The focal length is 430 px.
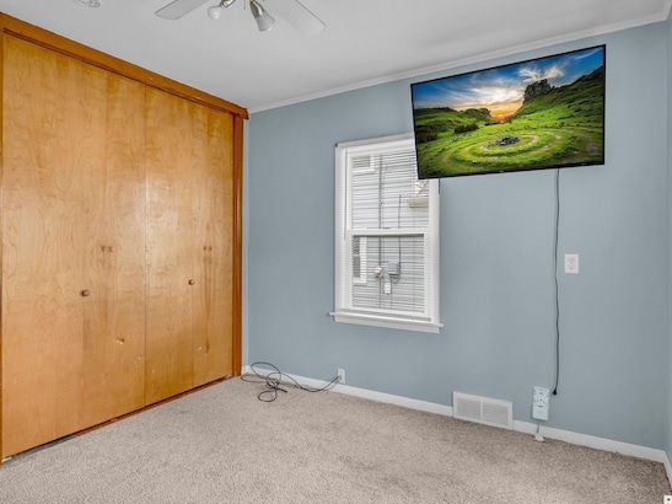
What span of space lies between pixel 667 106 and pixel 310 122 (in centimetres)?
233

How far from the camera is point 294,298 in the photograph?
141 inches

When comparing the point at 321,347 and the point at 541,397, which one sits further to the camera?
the point at 321,347

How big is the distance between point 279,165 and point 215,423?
208 cm

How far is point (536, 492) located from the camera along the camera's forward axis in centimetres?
202

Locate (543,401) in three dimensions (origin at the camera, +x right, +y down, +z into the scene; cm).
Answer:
(124, 89, 257)

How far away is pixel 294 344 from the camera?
3.59 meters

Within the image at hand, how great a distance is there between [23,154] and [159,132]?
926 millimetres

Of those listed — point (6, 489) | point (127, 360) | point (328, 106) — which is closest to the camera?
point (6, 489)

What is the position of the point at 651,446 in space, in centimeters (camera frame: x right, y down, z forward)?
(170, 105, 233)

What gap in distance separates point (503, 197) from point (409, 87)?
40.6 inches

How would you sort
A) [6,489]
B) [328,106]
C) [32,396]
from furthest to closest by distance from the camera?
[328,106] → [32,396] → [6,489]

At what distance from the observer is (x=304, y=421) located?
2.81m

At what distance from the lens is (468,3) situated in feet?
7.15

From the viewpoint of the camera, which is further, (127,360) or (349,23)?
(127,360)

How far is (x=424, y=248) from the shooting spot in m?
3.01

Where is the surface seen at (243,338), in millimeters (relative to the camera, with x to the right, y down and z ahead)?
(-824, 774, 3804)

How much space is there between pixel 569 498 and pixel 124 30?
3.33 m

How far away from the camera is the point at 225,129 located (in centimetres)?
364

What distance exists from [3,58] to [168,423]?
230 cm

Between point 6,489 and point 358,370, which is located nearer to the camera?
point 6,489

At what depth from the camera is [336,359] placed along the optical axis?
339 centimetres

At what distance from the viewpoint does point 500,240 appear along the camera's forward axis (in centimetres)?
273
